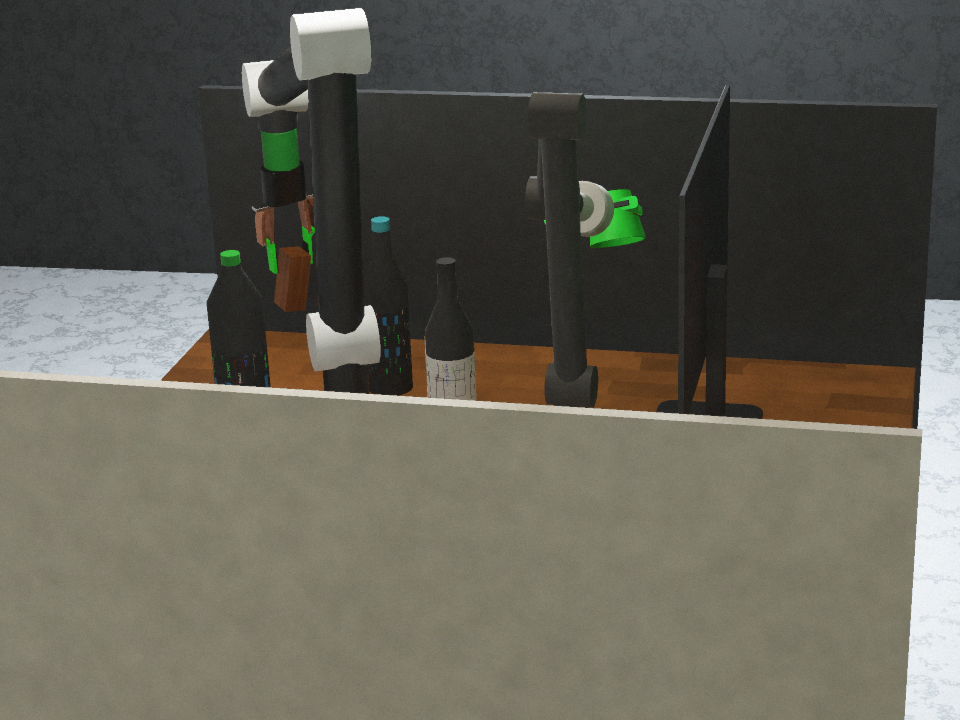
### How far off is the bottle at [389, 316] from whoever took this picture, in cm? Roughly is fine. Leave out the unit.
308

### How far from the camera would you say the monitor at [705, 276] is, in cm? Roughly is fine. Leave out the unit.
281

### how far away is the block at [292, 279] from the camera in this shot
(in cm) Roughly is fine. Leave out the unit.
333

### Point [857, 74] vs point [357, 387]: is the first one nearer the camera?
No

